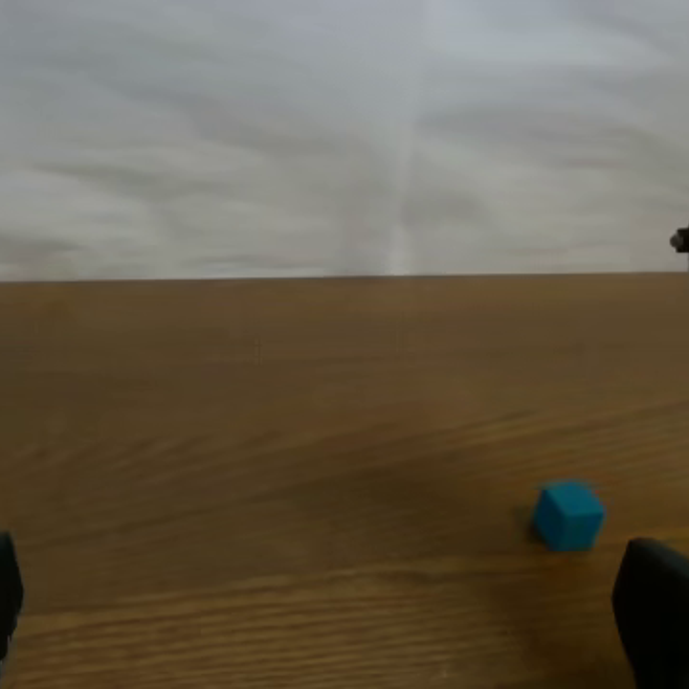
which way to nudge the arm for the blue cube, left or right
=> Right.
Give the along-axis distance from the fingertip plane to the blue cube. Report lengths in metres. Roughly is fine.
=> 0.20 m.
